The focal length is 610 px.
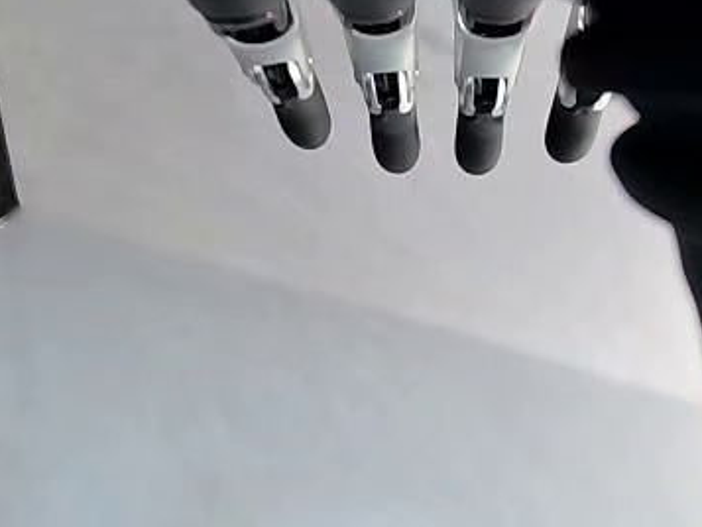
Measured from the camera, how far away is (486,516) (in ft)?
3.41

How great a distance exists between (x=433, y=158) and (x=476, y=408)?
1.648 ft

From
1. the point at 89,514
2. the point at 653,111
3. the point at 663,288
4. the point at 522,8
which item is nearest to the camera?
the point at 653,111

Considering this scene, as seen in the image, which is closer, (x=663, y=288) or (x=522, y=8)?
(x=522, y=8)

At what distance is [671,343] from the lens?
4.165ft

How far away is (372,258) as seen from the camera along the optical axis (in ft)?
4.19

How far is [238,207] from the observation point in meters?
1.26

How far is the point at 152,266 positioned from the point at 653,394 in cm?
112.4

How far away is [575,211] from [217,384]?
0.73 meters

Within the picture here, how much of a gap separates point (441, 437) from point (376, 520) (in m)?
0.20

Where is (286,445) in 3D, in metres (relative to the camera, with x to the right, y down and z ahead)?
(-0.105, 0.307, 1.069)

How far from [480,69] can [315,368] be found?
105.1 cm

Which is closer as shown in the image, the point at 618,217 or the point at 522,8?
the point at 522,8

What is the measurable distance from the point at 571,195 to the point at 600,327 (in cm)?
34.5

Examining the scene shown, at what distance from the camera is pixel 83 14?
1.08 meters

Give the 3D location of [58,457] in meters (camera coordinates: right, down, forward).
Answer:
(-0.421, 0.283, 0.986)

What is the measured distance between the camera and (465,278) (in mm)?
1265

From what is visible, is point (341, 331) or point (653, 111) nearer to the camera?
point (653, 111)

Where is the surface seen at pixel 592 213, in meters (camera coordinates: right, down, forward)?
(0.464, -0.096, 1.119)

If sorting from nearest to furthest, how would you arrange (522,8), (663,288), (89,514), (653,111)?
(653,111), (522,8), (89,514), (663,288)

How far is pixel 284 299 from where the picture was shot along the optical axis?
1315mm

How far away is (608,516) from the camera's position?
1083 millimetres

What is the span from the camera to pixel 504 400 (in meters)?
1.24
